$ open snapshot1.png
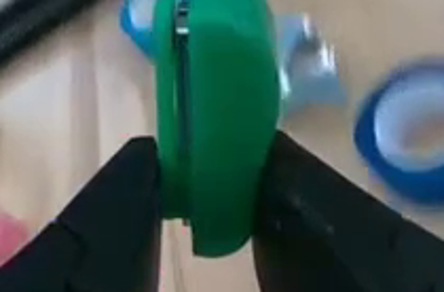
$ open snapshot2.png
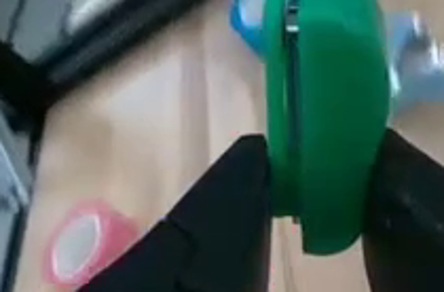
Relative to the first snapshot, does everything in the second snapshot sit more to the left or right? right
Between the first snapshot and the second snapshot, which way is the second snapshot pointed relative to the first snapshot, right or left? left
